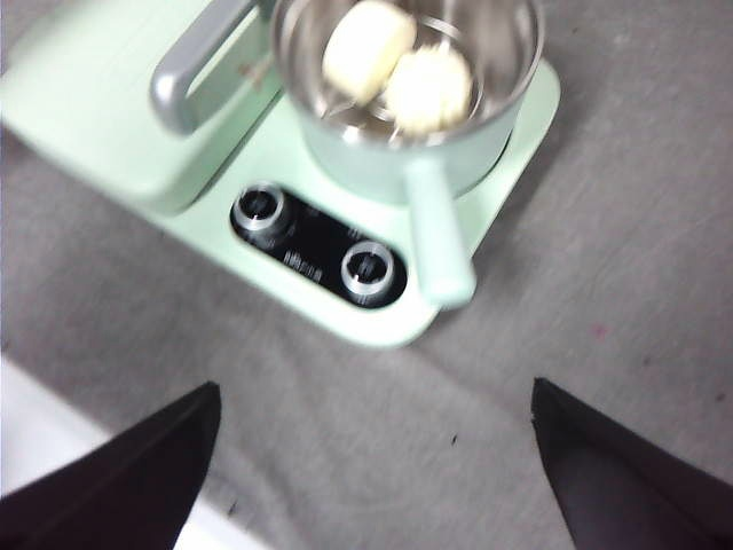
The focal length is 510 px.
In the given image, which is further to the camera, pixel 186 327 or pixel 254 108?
pixel 186 327

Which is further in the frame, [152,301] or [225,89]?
[152,301]

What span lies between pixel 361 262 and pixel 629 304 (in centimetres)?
20.7

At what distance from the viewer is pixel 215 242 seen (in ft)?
1.163

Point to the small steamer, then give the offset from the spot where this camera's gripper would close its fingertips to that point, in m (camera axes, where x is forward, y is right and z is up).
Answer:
(389, 160), offset (0.169, 0.007, 0.094)

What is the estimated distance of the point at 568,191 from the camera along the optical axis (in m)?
0.414

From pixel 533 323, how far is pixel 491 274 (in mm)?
48

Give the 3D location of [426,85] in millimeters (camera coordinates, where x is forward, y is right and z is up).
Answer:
(309, 30, 113)

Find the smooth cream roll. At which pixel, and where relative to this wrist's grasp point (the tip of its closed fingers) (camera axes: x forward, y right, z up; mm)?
(367, 48), offset (187, -6, 164)

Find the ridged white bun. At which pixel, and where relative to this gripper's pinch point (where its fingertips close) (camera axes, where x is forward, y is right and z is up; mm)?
(430,91), offset (185, 31, 138)

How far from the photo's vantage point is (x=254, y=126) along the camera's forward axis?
378 mm

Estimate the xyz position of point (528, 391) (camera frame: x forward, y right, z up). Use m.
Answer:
(0.369, 0.109, -0.084)

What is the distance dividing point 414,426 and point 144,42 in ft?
1.074

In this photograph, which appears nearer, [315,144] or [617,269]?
[315,144]

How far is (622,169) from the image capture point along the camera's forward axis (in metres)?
0.417

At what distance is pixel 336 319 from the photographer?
33.5 centimetres

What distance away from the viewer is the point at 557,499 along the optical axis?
0.109m

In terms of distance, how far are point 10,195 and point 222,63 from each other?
0.777ft

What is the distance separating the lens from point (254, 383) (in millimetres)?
378

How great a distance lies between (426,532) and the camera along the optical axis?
13.53 inches
